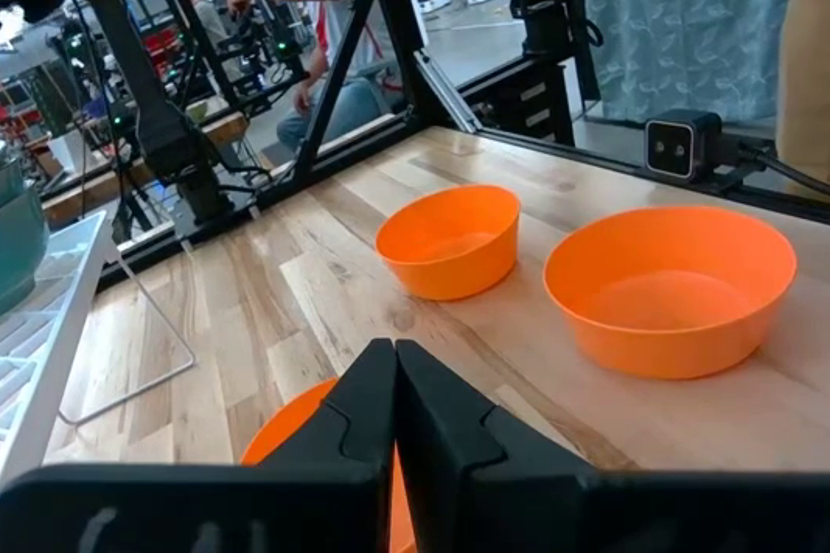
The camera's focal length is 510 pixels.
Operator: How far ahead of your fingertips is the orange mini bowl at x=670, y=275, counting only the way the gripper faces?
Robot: 21.2 centimetres.
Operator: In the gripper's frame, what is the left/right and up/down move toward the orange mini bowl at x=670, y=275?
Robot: Right 19.5 centimetres, then down 5.4 centimetres.
